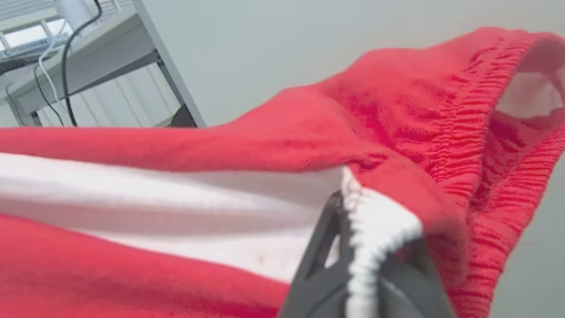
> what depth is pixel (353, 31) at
~49.9 cm
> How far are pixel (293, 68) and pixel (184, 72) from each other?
~20.6 cm
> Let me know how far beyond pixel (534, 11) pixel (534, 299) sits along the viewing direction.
~14.6 cm
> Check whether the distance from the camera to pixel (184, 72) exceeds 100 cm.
No
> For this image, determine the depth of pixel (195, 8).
~63.4 cm
